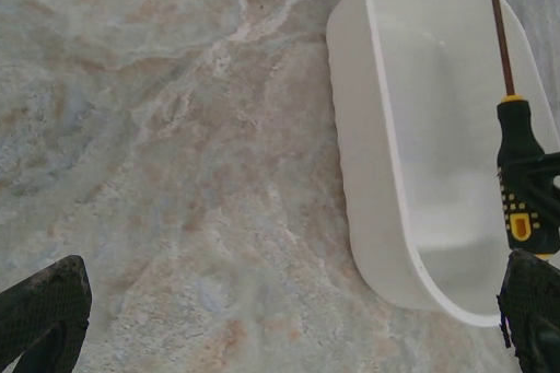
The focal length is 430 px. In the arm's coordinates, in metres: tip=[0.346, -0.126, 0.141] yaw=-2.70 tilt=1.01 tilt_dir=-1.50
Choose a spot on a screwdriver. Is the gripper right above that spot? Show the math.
Screwdriver: pixel (533, 234)
Where the gripper would land: (152, 304)
Offset right in the picture ≈ 0.185 m
Offset up in the picture ≈ 0.035 m
Picture right, in the arm's axes = (cos(yaw), sin(yaw)) = (cos(-2.70), sin(-2.70)) = (-0.904, -0.427)
Picture up, in the arm's axes = (-sin(yaw), cos(yaw)) = (0.427, -0.904)
Move = offset right × picture right + offset up × picture up = 0.185 × (-0.904, -0.427) + 0.035 × (0.427, -0.904) = (-0.152, -0.111) m
New position = tip + move = (0.346, -0.126) + (-0.152, -0.111) = (0.194, -0.237) m
Length of the move = √((-0.152)² + (-0.111)²) = 0.188 m
Lined up (within 0.02 m)? 0.188 ≥ 0.02, so no
